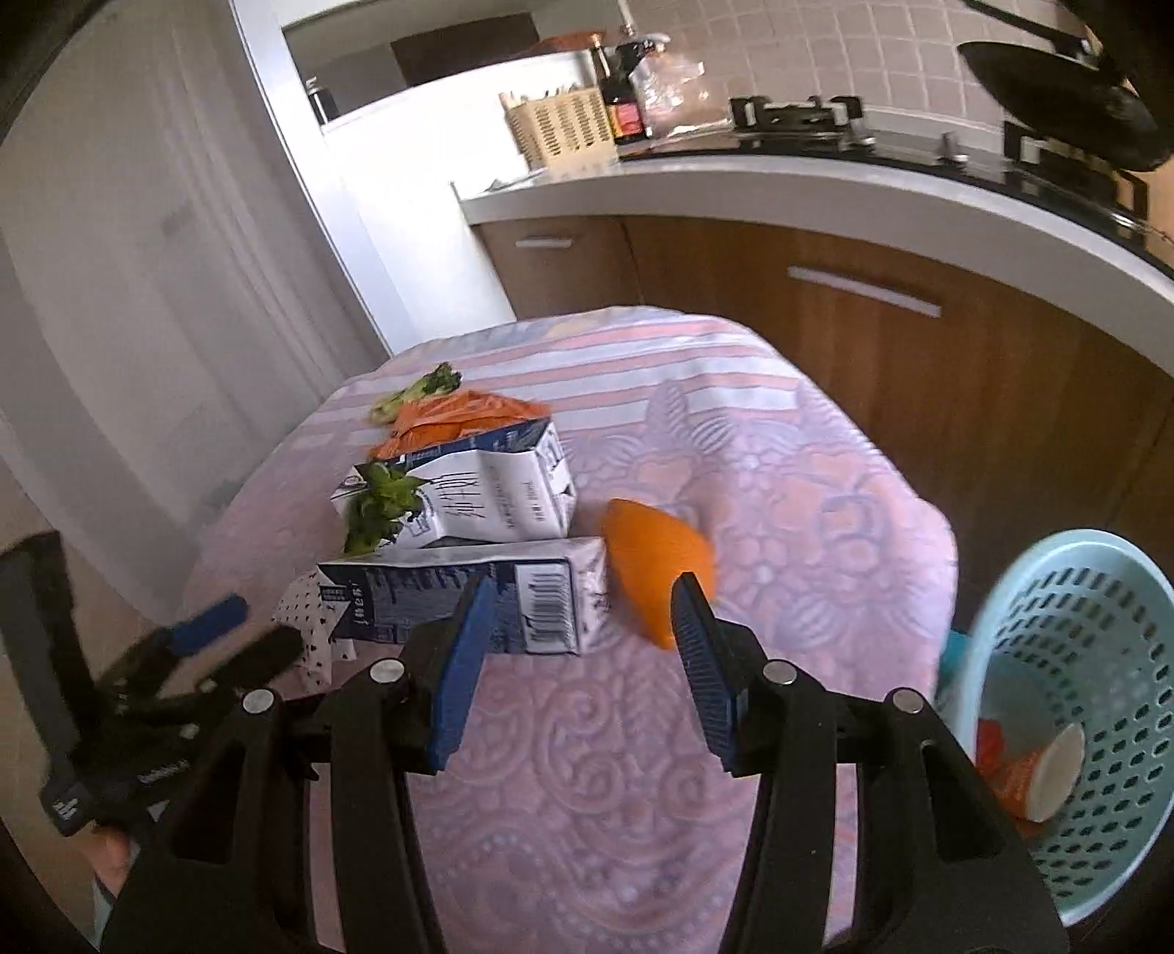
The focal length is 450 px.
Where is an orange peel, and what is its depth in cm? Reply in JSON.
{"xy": [657, 566], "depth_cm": 18.2}
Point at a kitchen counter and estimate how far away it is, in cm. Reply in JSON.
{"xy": [808, 184], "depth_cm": 26.8}
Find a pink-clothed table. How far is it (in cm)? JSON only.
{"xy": [588, 771], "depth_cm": 15.5}
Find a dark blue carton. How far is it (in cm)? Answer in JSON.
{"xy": [410, 597], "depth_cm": 17.8}
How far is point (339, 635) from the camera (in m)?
0.19
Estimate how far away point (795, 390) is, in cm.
26.6
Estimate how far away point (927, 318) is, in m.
0.27
